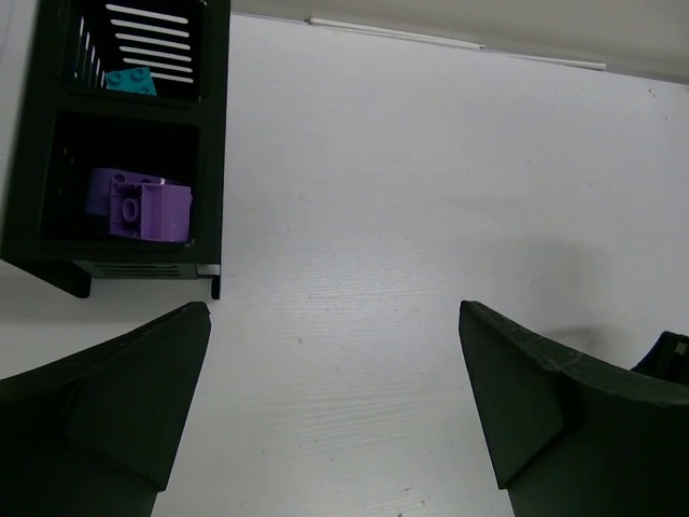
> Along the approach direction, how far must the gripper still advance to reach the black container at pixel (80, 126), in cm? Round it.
The along-axis distance from the fingertips to the black container at pixel (80, 126) works out to 14 cm.
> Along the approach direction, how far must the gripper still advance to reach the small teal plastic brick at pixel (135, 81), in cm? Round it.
The along-axis distance from the fingertips to the small teal plastic brick at pixel (135, 81) works out to 22 cm.
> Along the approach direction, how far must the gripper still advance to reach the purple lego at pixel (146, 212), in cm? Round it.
The along-axis distance from the fingertips to the purple lego at pixel (146, 212) works out to 9 cm.
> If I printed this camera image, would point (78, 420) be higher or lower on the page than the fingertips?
Point (78, 420) is lower in the camera image.
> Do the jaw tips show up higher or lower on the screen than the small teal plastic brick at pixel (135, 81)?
The jaw tips are lower in the photo.
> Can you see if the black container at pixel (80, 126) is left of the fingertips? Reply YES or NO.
YES
